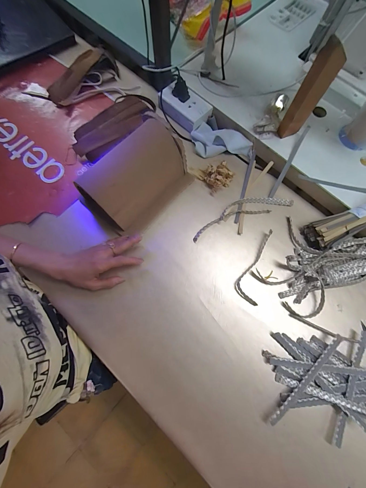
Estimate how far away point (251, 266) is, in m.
0.42
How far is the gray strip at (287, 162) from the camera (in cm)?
47.6
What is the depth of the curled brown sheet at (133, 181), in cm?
42.5
